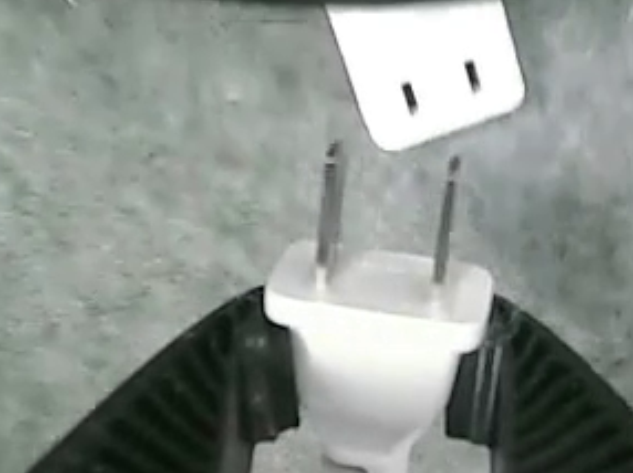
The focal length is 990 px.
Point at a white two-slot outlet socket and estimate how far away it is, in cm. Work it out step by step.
Location: (430, 67)
Endpoints: (351, 83), (510, 30)
Span in the image = √((510 - 351)² + (83 - 30)²) = 168 px
True span ≈ 3.0 cm
Distance from the camera = focal length · true span / span in the image = 990 · 3.0 / 168 = 17.7 cm
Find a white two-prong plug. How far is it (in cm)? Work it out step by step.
Location: (381, 321)
Endpoints: (263, 297), (452, 378)
Span in the image = √((452 - 263)² + (378 - 297)²) = 206 px
True span ≈ 2.4 cm
Distance from the camera = focal length · true span / span in the image = 990 · 2.4 / 206 = 11.5 cm
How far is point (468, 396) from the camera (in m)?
0.115
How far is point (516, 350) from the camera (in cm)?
11.4
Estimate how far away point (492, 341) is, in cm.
11.5
